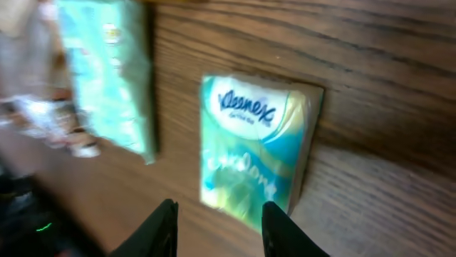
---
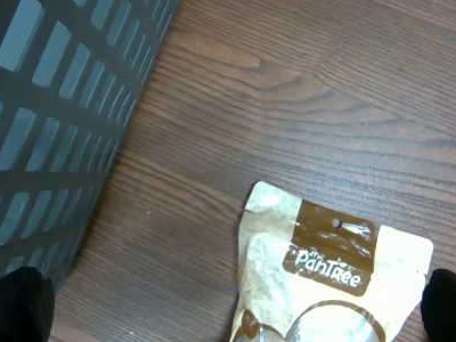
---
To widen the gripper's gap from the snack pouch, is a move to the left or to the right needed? Left.
